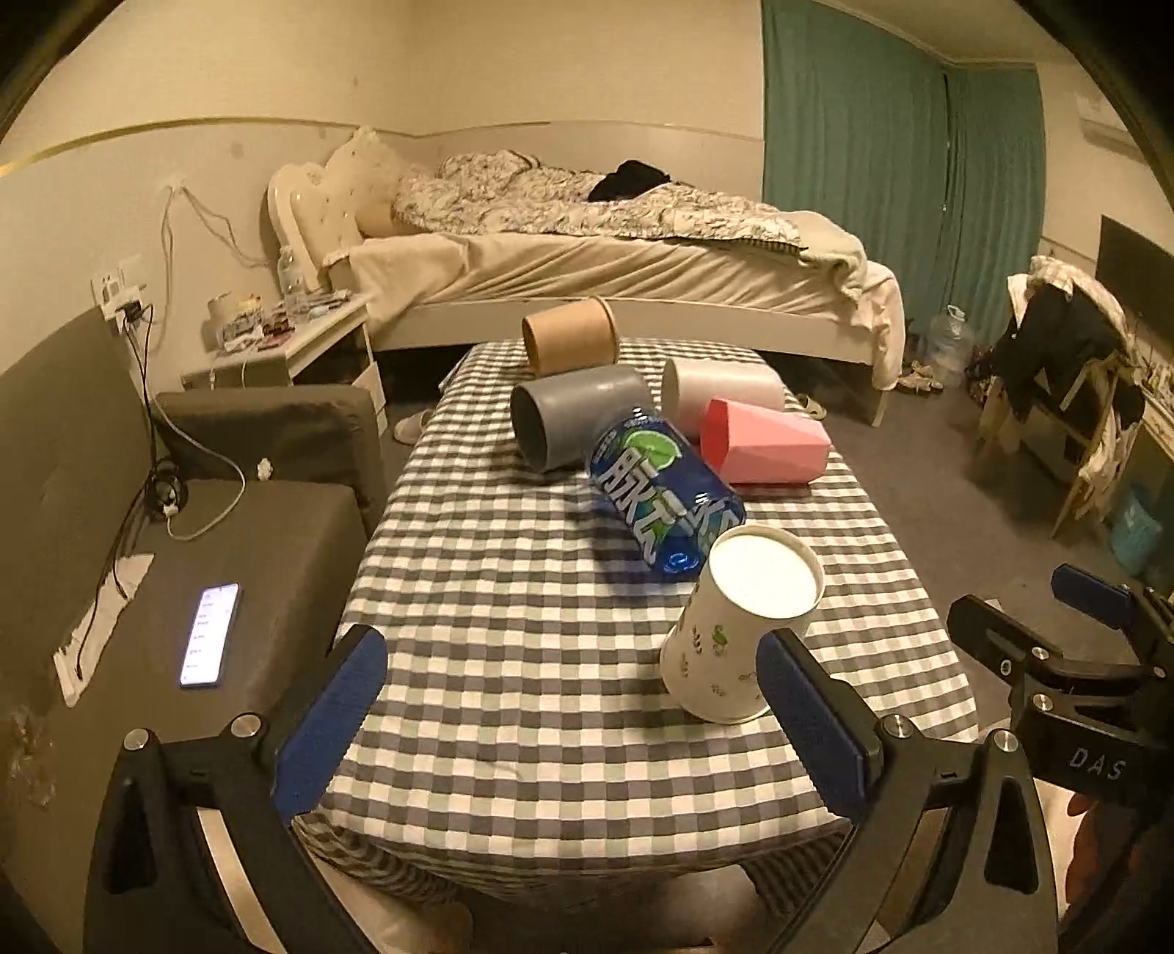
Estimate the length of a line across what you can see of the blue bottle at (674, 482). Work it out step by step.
Actual size ≈ 5.9 cm
Edge pixels: (627, 526), (701, 458)
Apparent size = √((701 − 627)² + (526 − 458)²) = 100 px
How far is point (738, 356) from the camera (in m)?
0.56
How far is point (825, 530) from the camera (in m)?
0.30
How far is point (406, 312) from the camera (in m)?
1.25
